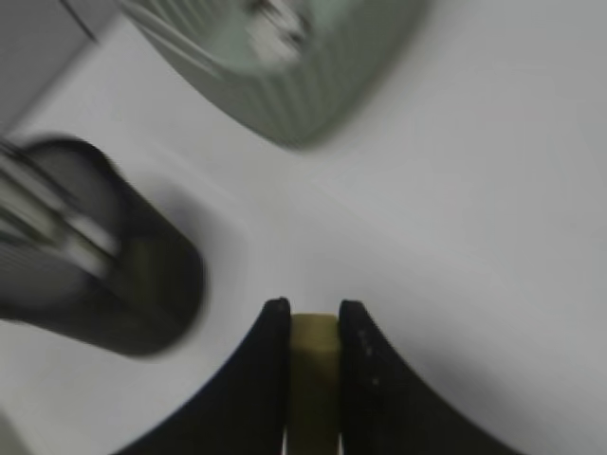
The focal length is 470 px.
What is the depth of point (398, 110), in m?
0.301
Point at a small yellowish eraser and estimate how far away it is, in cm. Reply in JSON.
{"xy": [313, 365], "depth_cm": 9.8}
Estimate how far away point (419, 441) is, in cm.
6.3
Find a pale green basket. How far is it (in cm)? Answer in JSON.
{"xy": [292, 106], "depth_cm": 25.6}
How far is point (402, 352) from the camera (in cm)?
24.9
